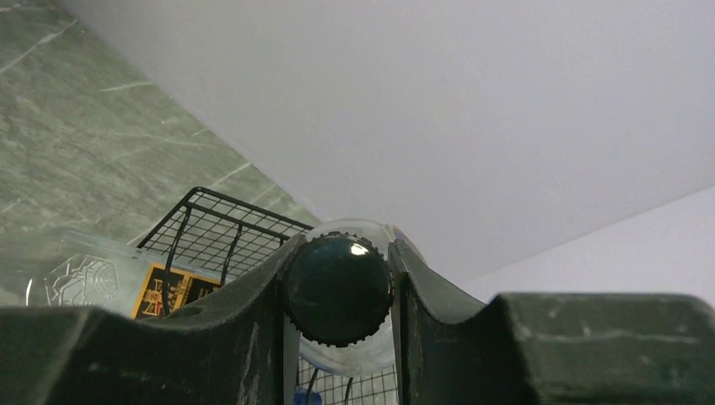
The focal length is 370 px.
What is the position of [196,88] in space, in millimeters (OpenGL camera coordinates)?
(-207, 138, -447)

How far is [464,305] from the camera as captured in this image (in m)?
0.077

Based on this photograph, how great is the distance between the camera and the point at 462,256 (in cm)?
56.8

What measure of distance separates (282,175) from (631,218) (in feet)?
1.549

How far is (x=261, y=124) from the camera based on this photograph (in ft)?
1.534

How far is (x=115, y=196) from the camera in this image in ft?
1.138

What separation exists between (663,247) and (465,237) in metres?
0.234

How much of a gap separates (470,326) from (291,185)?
49.6 cm

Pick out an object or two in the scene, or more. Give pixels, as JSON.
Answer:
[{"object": "wine rack", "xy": [211, 221]}]

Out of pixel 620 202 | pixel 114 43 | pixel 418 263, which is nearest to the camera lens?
pixel 418 263

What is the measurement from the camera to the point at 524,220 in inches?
20.07

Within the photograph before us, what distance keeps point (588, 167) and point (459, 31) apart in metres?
0.233

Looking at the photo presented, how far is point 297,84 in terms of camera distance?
430 millimetres

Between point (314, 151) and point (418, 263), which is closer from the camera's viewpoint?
point (418, 263)

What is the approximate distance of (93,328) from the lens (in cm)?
3.5

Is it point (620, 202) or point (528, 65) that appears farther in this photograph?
point (620, 202)

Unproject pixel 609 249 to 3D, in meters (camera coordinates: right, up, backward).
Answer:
(0.318, -0.063, -0.471)

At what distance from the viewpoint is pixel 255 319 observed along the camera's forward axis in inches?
2.92
